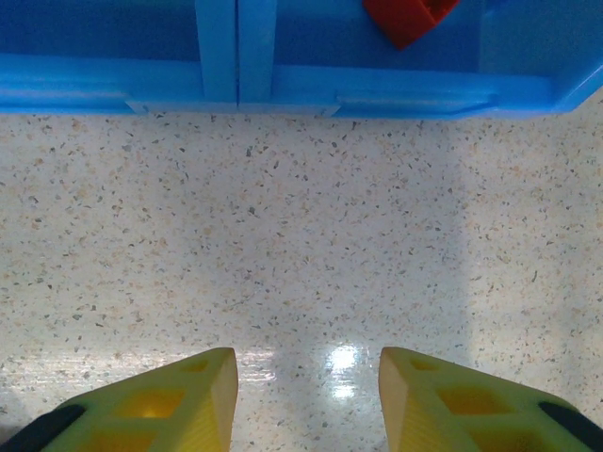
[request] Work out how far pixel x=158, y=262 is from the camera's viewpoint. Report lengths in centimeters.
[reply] That's 20.0 centimeters.
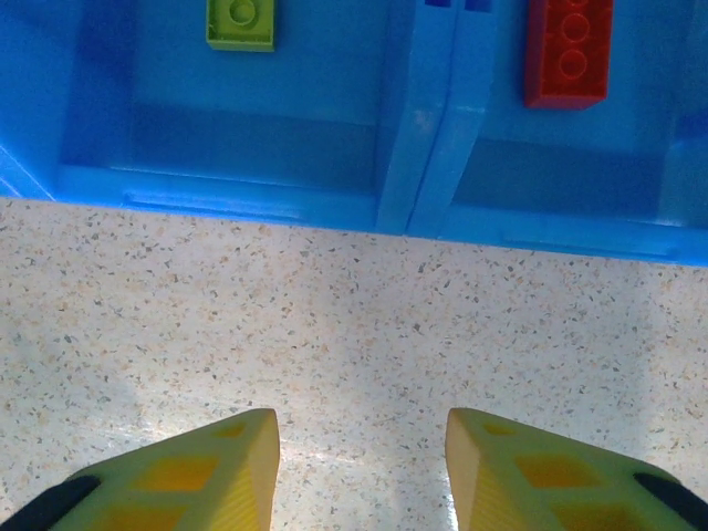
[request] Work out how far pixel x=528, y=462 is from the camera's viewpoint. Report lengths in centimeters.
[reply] That's 6.9 centimeters.
